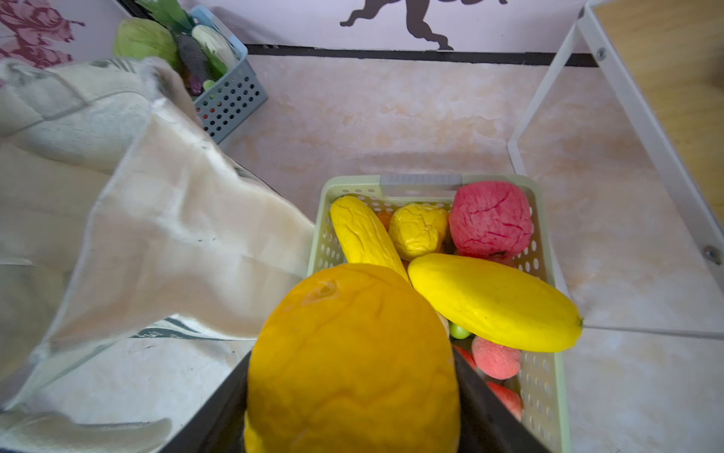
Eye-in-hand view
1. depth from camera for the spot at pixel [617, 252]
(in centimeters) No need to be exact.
26 centimeters
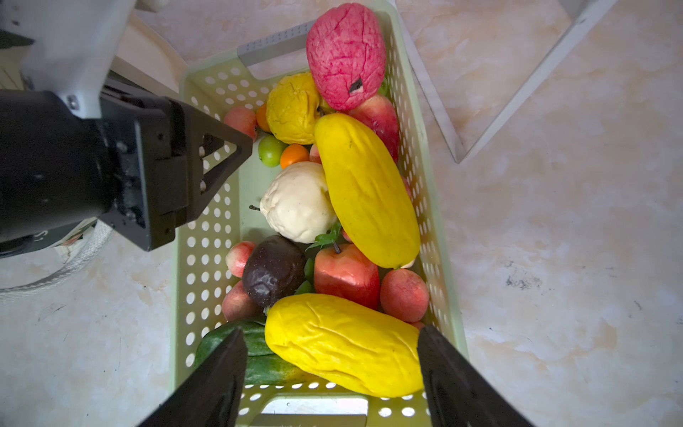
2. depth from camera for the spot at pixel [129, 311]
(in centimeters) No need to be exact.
30 centimeters
